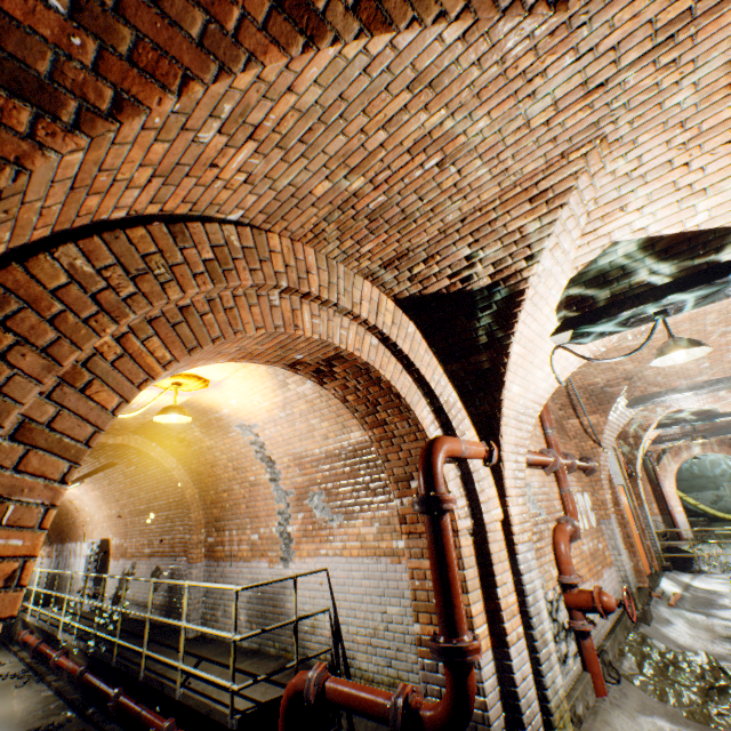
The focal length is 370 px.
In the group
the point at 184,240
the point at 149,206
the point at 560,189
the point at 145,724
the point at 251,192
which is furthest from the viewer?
the point at 145,724

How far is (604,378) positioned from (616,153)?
17.5ft

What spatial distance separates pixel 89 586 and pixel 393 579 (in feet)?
40.6

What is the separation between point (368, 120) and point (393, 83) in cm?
22

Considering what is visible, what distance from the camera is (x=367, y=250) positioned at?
10.2 feet

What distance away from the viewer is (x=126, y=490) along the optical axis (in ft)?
33.2

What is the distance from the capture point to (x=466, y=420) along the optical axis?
3.97m

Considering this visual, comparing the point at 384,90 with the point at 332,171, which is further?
the point at 332,171

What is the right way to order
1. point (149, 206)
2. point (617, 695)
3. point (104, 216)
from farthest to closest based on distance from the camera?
point (617, 695)
point (149, 206)
point (104, 216)

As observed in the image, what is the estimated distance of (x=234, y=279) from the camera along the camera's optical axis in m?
2.23

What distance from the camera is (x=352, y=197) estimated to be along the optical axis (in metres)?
2.57

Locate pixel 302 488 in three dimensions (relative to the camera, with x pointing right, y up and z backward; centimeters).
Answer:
(-103, -199, -592)

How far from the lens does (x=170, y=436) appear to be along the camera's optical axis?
7211mm

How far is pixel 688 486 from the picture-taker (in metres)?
24.7

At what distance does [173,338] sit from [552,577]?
526 centimetres

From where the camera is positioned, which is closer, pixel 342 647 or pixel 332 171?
pixel 332 171

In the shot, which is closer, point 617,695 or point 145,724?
point 617,695

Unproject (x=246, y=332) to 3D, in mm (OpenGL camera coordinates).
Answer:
(-769, 210, -2355)

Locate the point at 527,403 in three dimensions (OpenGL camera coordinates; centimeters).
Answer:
(191, -45, -432)

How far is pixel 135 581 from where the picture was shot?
9.71 meters

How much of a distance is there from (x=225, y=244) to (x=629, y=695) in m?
6.67

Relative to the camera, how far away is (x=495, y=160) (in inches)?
94.7

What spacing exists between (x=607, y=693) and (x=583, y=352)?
4.11 metres
